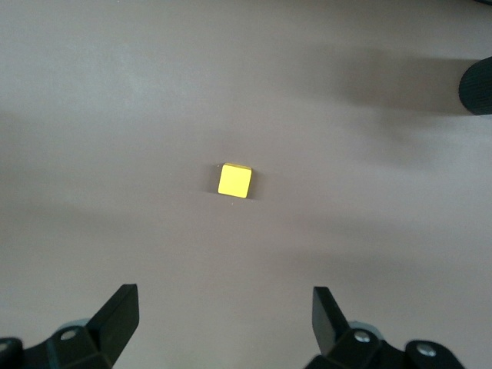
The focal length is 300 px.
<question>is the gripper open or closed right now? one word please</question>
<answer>open</answer>
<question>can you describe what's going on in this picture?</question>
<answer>a small yellow block sits on a plain grey surface, with shadows on both sides of it. two black gripper fingers reach in from the bottom corners, and there's a dark, ridged, rounded object partly cut off at the right edge. the rest of the surface is mostly bare.</answer>
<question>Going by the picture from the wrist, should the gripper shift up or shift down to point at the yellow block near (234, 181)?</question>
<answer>up</answer>
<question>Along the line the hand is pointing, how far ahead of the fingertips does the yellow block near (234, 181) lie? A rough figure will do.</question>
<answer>350mm</answer>
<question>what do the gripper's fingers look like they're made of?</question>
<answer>black plastic or coated metal, with metal screws</answer>
